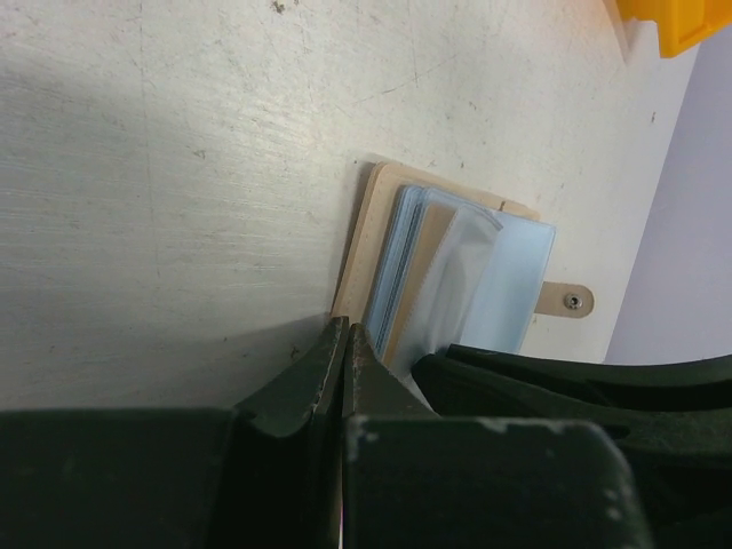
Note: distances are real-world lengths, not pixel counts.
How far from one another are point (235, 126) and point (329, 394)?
66mm

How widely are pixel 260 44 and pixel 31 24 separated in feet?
0.152

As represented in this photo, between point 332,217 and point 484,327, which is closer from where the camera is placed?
point 332,217

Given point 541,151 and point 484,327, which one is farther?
point 541,151

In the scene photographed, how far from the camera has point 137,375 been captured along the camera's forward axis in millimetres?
103

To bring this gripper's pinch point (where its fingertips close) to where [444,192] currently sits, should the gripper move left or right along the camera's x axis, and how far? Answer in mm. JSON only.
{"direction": "right", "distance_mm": 35}

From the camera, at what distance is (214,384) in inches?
4.78

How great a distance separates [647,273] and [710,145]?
19.5cm

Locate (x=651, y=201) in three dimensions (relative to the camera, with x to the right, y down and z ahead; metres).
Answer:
(0.404, -0.109, 0.626)

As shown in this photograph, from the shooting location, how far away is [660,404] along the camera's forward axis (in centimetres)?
13.2

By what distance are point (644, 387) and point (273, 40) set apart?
0.143 m

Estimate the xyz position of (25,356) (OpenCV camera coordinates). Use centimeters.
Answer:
(-6.4, 1.5, 8.4)

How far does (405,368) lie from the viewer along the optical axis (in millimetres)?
183

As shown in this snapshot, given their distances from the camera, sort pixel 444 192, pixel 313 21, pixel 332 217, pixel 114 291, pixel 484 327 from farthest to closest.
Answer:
1. pixel 484 327
2. pixel 444 192
3. pixel 332 217
4. pixel 313 21
5. pixel 114 291

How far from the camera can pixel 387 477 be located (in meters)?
0.031

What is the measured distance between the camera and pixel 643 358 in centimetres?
67.8

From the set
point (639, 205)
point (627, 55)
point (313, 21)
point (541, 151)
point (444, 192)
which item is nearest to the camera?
point (313, 21)

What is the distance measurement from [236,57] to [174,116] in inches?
0.81

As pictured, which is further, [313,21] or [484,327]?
[484,327]

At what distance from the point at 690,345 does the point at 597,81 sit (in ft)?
1.690

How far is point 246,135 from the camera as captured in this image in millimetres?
109

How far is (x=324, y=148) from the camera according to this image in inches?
5.11

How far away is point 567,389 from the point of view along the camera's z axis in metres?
0.150

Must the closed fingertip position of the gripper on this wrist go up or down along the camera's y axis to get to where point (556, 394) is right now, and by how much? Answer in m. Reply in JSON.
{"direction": "down", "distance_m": 0.019}

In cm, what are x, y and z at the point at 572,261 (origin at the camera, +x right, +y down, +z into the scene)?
(17.7, -1.5, 37.9)

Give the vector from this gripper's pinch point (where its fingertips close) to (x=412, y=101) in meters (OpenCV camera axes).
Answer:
(0.022, -0.079, 0.006)

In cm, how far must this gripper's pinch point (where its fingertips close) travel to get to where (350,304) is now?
0.9
